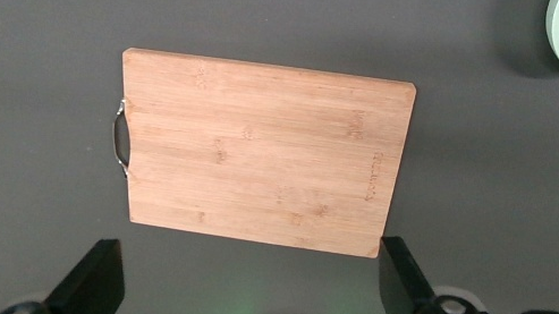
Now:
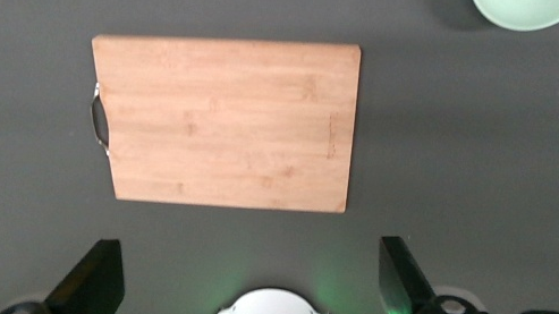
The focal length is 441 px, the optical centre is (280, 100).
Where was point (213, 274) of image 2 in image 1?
[226, 310]
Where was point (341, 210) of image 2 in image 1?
[374, 255]
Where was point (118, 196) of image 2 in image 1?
[133, 219]
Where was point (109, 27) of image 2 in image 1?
[143, 40]
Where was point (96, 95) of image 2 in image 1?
[121, 111]
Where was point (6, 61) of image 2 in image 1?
[27, 66]
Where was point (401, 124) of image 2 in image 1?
[450, 171]
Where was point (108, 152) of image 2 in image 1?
[127, 172]
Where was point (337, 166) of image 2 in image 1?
[374, 209]
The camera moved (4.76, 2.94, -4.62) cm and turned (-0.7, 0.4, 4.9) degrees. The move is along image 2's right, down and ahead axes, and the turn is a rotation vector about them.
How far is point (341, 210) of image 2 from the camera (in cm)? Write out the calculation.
In image 1: (374, 255)
Lens distortion: small
With the camera's turn undone = (374, 255) rotated by (0.7, -0.4, -4.9) degrees = (383, 240)
Disparity in x = 383 - 341 = 42 px
Pixels from centre = 383 - 280 = 103 px
Depth = (focal length × move right - pixels from centre × move ahead) / disparity = (441 × 4.76 - 103 × (-4.62)) / 42 = (2099.16 - (-475.86)) / 42 = 2575.02 / 42 = 61.3 cm
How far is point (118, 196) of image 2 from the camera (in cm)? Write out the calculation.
In image 1: (133, 219)
Lens distortion: small
With the camera's turn undone = (133, 219) rotated by (0.7, -0.4, -4.9) degrees = (141, 226)
Disparity in y = 226 - 196 = 30 px
Pixels from centre = 226 - 100 = 126 px
Depth = (focal length × move down - pixels from centre × move ahead) / disparity = (441 × 2.94 - 126 × (-4.62)) / 30 = (1296.54 - (-582.12)) / 30 = 1878.66 / 30 = 62.6 cm
